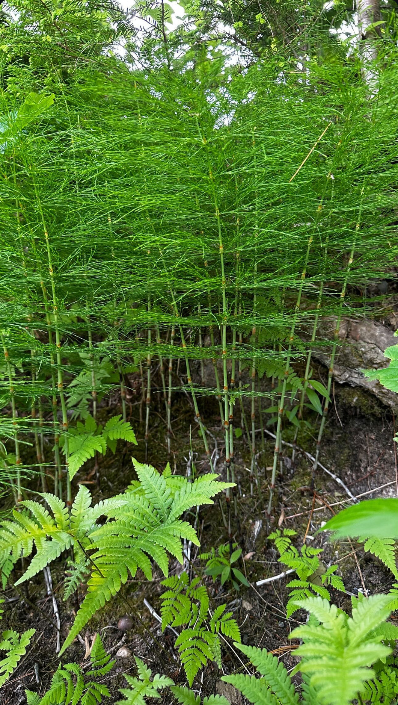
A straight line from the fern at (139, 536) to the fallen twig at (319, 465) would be 358 mm long.
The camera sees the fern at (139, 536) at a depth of 453 mm.
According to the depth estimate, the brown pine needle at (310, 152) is 476 mm from the camera.
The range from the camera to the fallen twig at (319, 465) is 702 mm.
